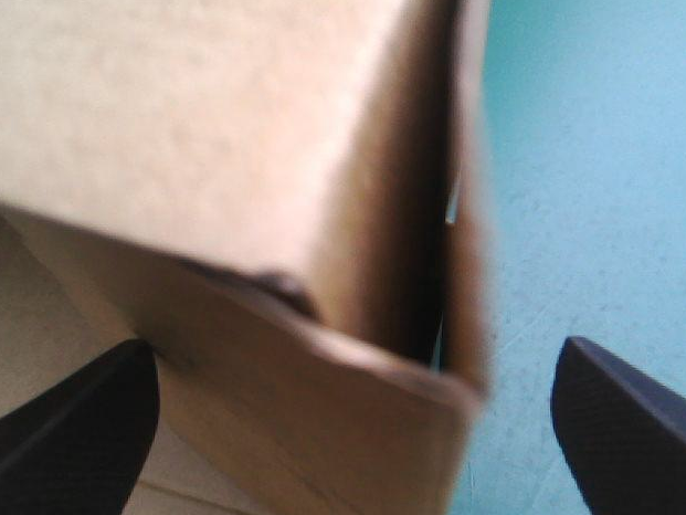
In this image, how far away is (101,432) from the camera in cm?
9.9

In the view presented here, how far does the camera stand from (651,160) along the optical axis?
0.875 feet

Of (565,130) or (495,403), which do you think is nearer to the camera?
(495,403)

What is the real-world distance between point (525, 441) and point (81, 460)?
16.8 centimetres

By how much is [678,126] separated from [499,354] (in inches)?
6.12

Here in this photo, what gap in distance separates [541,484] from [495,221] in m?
0.113

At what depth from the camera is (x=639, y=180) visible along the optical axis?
262 mm

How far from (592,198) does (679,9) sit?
14.9cm

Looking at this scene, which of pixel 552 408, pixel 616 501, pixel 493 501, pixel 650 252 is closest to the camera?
pixel 616 501

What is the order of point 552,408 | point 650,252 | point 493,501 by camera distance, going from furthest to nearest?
1. point 650,252
2. point 493,501
3. point 552,408

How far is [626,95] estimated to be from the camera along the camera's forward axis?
288 millimetres

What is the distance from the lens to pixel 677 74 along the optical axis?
29.1 cm

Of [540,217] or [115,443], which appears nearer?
[115,443]

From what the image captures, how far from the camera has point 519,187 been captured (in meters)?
0.268

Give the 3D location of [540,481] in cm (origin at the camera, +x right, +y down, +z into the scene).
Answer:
(7.2, 8.2, 20.5)

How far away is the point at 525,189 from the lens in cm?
26.7

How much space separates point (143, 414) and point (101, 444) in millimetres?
16

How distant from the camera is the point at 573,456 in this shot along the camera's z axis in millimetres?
115

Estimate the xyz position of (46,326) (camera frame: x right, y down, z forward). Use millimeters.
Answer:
(-137, 32, 256)

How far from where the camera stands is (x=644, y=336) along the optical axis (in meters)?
0.227

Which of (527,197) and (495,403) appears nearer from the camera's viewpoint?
(495,403)

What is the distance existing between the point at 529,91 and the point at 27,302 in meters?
0.278

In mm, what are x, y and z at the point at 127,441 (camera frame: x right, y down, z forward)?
(-42, 36, 109)
